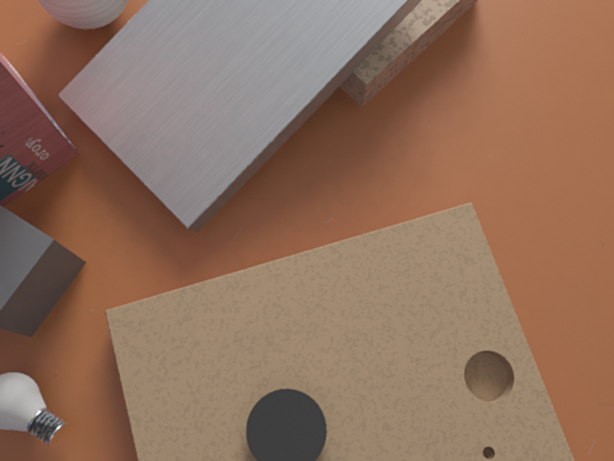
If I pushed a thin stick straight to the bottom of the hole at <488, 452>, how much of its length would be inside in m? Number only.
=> 0.006
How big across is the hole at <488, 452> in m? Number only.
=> 0.006
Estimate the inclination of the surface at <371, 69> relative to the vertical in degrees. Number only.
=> 90
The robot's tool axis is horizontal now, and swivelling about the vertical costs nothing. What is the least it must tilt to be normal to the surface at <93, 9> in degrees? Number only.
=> 12
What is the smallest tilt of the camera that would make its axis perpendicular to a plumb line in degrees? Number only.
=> 74
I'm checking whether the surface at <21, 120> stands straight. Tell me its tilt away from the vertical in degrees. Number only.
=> 0
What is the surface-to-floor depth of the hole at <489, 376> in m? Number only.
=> 0.011
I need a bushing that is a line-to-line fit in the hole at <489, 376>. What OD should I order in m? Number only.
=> 0.026
